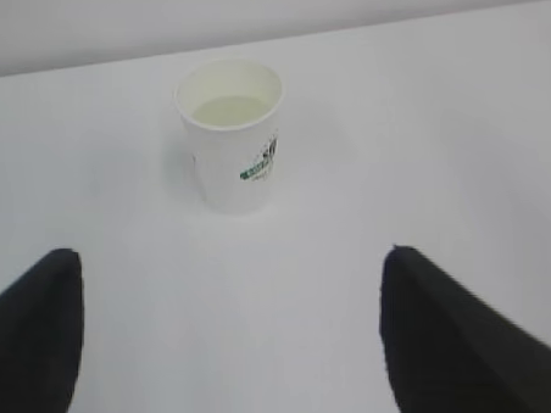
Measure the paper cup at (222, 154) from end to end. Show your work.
Actual size ≈ 12.7 cm
Opposite edges: (216, 210), (233, 59)
Apparent size = √((233 - 216)² + (210 - 59)²) = 152 px
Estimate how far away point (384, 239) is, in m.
0.477
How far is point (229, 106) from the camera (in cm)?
48.2
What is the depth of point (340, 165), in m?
0.540
